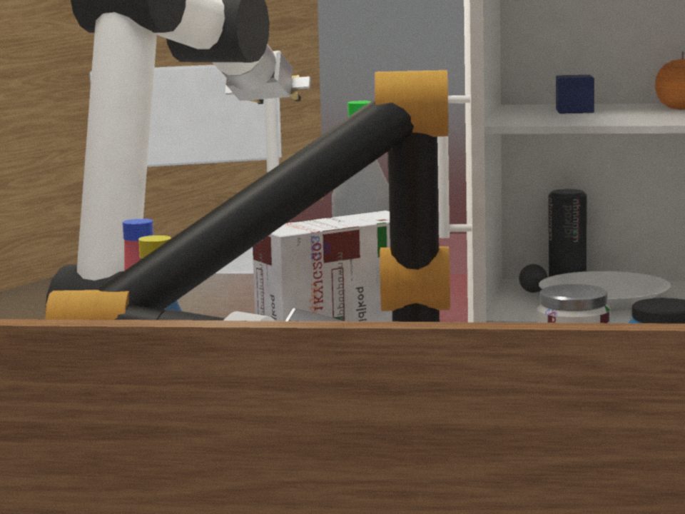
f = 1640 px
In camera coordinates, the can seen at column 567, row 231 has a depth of 2.3 m.
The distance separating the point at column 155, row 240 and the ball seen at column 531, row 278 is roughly 0.9 m.
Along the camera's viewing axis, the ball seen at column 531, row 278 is 2.3 m out.
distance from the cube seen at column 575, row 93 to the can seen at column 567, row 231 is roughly 0.2 m
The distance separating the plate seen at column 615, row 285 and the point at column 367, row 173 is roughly 0.5 m.
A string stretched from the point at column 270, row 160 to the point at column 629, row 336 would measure 2.6 m.
